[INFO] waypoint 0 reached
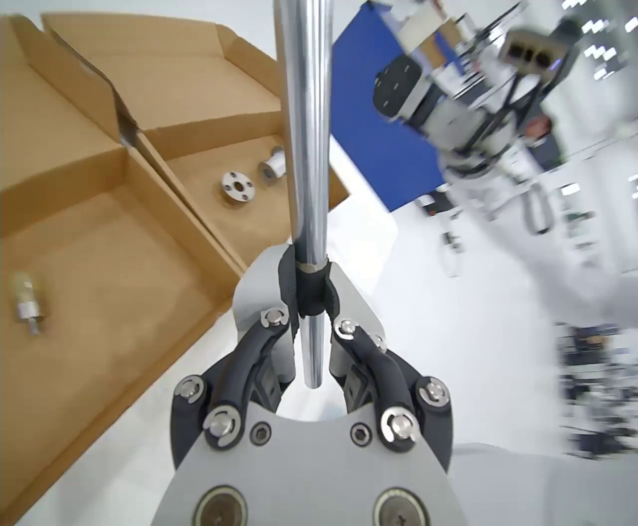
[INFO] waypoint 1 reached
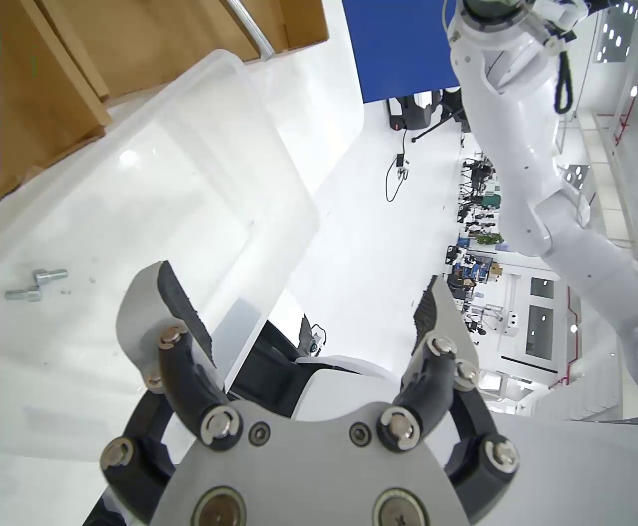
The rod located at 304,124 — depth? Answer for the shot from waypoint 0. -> 8.0 centimeters, roughly.
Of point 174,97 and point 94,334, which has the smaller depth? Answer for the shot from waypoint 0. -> Point 94,334 is in front.
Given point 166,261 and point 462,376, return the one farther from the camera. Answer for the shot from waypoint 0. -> point 462,376
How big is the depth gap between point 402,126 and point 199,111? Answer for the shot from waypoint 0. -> Point 402,126 sits 48.6 centimeters further back.
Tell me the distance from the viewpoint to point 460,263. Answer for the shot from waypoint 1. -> 587.1 centimeters from the camera.
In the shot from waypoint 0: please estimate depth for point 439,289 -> About 222.6 centimeters.
